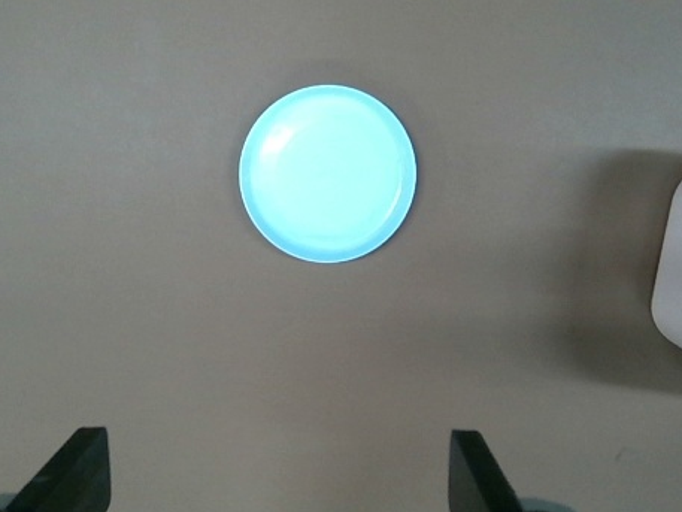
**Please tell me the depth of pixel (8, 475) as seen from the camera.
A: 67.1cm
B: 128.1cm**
A

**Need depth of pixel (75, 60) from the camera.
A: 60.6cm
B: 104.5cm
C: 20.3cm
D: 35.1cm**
A

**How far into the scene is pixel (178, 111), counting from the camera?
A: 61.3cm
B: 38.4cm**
A

